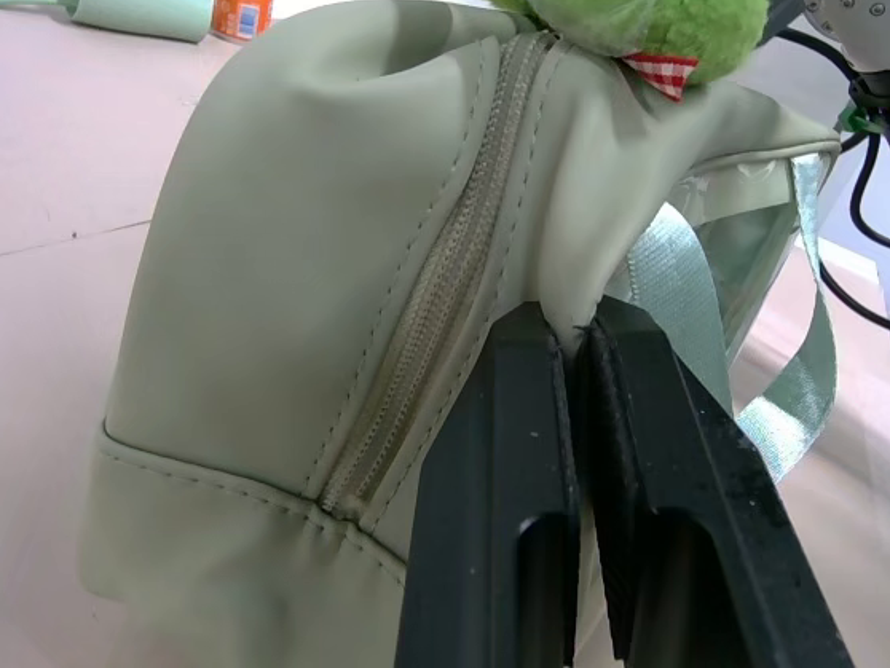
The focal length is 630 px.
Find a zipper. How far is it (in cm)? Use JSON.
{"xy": [431, 324], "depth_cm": 9.8}
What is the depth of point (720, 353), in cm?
11.6
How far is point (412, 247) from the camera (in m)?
0.098
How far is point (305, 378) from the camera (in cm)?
10.1
